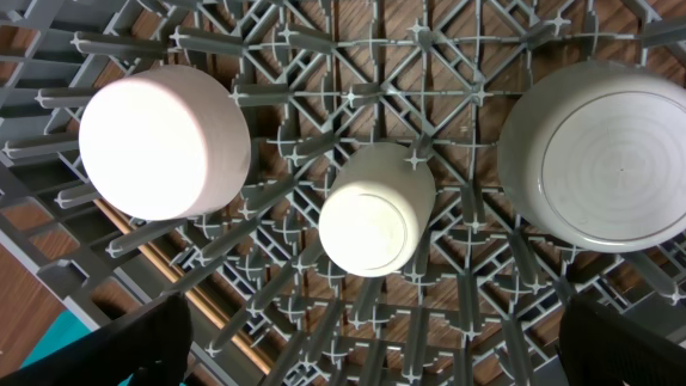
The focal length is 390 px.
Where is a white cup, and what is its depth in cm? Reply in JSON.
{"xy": [164, 127], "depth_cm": 25.3}
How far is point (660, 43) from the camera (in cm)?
24.7
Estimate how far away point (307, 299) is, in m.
0.356
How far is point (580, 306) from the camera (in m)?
0.087
